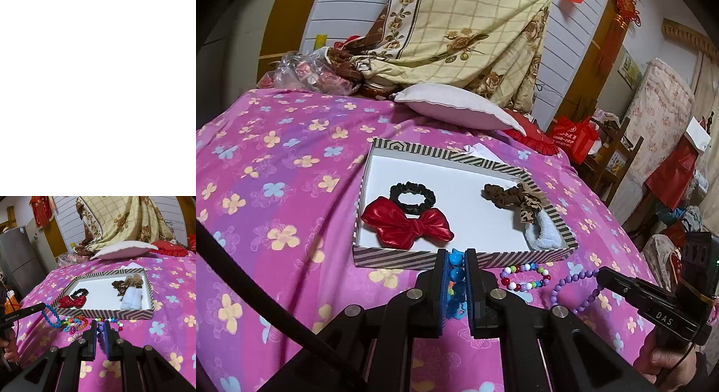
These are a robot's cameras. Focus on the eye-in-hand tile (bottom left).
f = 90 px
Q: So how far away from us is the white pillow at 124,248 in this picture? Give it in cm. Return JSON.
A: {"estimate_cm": 48.9}
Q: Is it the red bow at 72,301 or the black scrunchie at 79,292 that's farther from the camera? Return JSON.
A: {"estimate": "black scrunchie"}
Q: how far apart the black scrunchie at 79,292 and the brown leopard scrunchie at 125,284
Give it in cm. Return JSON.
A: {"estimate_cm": 21.0}
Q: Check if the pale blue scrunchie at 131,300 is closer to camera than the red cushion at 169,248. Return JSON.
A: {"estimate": true}
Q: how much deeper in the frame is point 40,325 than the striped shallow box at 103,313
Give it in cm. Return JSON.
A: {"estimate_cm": 7.1}
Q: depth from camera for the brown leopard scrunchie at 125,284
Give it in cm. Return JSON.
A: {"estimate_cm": 25.2}
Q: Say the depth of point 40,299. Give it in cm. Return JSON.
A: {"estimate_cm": 49.3}
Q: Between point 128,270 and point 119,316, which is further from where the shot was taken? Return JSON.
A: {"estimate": "point 128,270"}
